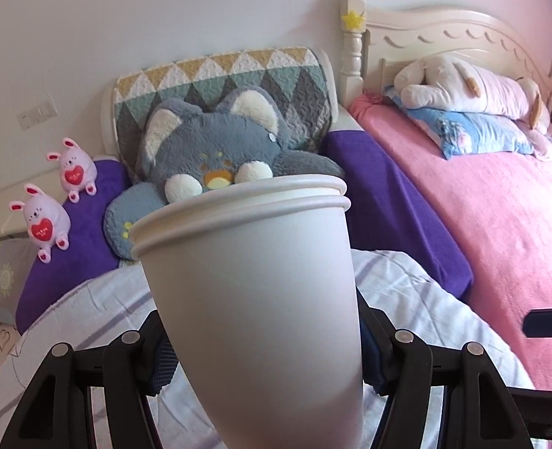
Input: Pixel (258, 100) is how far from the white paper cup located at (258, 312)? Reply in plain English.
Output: Taking depth into account, the white paper cup located at (258, 312) and pixel (258, 100) are 26.6 inches apart.
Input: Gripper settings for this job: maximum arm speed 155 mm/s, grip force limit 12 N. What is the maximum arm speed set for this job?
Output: 155 mm/s
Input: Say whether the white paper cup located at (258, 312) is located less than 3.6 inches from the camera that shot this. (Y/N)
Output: Y
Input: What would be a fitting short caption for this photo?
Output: Gripper and cup in a cosy bedroom
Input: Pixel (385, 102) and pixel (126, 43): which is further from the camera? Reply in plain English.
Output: As for pixel (385, 102) and pixel (126, 43), the farther away is pixel (385, 102).
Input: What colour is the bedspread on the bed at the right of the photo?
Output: The bedspread is pink.
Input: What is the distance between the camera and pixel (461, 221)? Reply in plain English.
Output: The distance from the camera to pixel (461, 221) comes out to 18.2 inches.
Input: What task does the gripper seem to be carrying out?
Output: Holding or picking up a cup
